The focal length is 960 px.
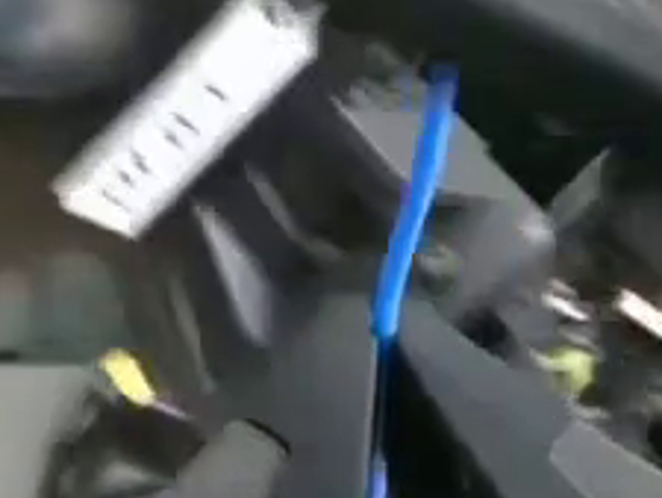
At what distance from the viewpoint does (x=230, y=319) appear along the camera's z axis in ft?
0.433

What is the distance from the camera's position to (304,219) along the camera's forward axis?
136mm

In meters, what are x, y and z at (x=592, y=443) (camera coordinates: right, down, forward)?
(0.019, 0.014, 0.071)

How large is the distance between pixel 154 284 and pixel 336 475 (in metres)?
0.065

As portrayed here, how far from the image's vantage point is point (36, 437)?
1.183 meters

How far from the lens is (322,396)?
0.079 m

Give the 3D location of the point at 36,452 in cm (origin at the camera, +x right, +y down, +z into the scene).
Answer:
(-35.6, 24.4, 114.8)

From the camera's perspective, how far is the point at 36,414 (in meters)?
1.251

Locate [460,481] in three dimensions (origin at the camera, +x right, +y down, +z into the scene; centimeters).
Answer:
(0.9, 1.7, 7.1)

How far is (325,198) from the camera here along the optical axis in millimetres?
134

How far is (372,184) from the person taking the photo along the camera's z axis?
0.428ft

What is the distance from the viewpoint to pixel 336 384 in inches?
3.18

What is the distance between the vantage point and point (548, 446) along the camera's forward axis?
0.070m
